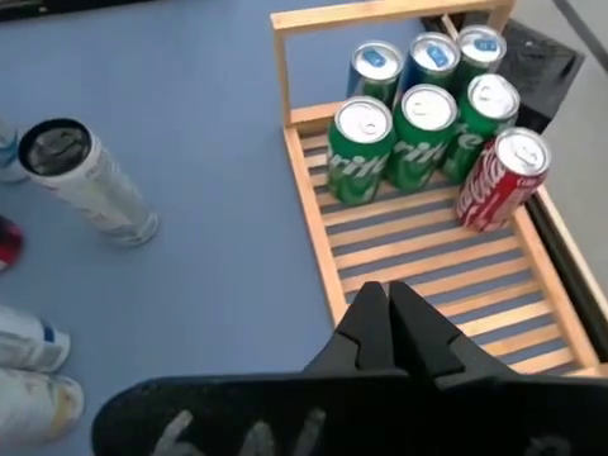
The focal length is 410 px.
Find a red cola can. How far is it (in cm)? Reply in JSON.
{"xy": [509, 171], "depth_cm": 37.9}
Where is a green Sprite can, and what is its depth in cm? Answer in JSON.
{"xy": [424, 115], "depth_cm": 39.4}
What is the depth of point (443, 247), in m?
0.475
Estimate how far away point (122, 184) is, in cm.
37.5
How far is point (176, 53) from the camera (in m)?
0.564
